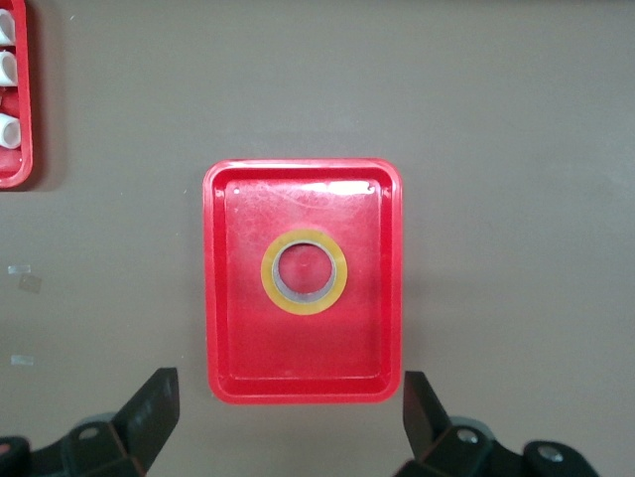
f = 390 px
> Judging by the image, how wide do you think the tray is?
0.264m
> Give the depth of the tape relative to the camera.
0.545m
